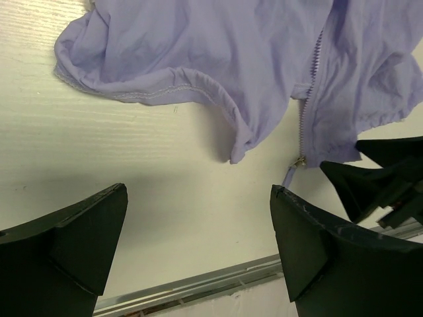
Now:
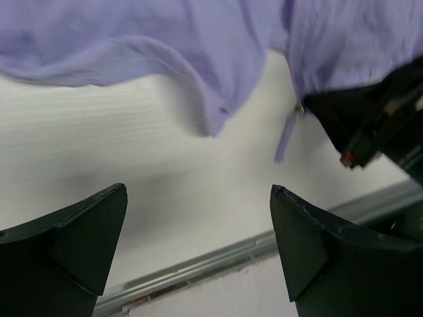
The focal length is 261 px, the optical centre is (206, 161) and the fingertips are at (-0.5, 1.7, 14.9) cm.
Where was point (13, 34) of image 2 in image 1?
[94, 53]
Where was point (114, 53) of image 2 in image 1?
[169, 80]
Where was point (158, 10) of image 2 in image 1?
[211, 50]
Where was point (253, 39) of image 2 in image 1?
[280, 88]
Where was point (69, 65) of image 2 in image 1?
[131, 84]
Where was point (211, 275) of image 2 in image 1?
[204, 296]
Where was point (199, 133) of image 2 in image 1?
[218, 159]
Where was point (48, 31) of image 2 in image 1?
[123, 55]
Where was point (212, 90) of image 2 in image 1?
[244, 123]
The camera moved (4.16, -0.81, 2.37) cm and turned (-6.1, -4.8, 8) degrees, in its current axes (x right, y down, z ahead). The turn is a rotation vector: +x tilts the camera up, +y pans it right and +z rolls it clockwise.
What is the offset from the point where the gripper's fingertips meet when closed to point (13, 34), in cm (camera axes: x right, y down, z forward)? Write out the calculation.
Same point in image 1: (94, 53)
Lens distortion: small
Without the rotation = (94, 53) rotated by (6.1, 4.8, -8) degrees = (99, 39)
Parallax in x = 99 - 13 = 86 px
Pixels from centre = 99 - 206 = -107 px
Depth = (focal length * move right - pixels from centre * move ahead) / parallax = (261 * 4.16 - (-107) * 2.37) / 86 = (1085.76 - (-253.59)) / 86 = 1339.35 / 86 = 15.6 cm
Right of the camera: about -11.7 cm
Down from the camera: about -7.7 cm
Offset = (right, down, depth) - fingertips = (-11.7, -7.7, 15.6) - (-0.5, 1.7, 14.9) = (-11.2, -9.4, 0.7) cm
If I closed now, would that point be between the fingertips? no
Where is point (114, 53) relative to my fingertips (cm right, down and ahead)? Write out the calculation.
Same point in image 1: (169, 80)
Lens distortion: small
Without the rotation = (169, 80) rotated by (6.1, 4.8, -8) degrees = (177, 54)
Parallax in x = 177 - 114 = 63 px
Pixels from centre = 177 - 206 = -29 px
Depth = (focal length * move right - pixels from centre * move ahead) / parallax = (261 * 4.16 - (-29) * 2.37) / 63 = (1085.76 - (-68.73)) / 63 = 1154.49 / 63 = 18.3 cm
Right of the camera = (x - centre x) * depth / focal length = (114 - 206) * 18.3 / 261 = -6.5 cm
Down from the camera = (y - centre y) * depth / focal length = (53 - 161) * 18.3 / 261 = -7.6 cm
Offset = (right, down, depth) - fingertips = (-6.5, -7.6, 18.3) - (-0.5, 1.7, 14.9) = (-6.0, -9.3, 3.4) cm
If I closed now, would that point be between the fingertips? no
